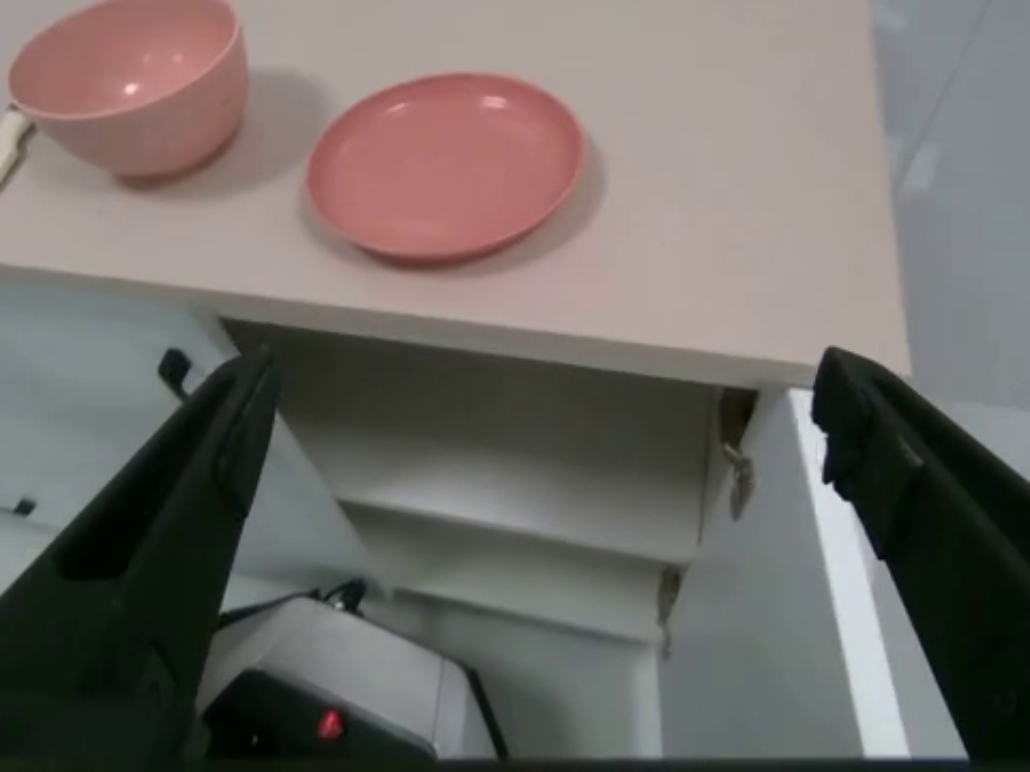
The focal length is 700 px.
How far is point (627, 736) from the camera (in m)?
0.910
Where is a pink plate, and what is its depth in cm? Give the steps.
Location: (447, 161)
Opposite edges: (310, 168), (580, 168)
Apparent span = 580 - 310 = 270 px
True span ~ 16.6 cm
Distance from the camera = focal length * true span / apparent span = 700 * 16.6 / 270 = 43.0 cm
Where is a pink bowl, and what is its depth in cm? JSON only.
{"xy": [131, 73], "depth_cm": 48.8}
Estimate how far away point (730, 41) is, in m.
0.489
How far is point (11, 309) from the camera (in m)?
0.511
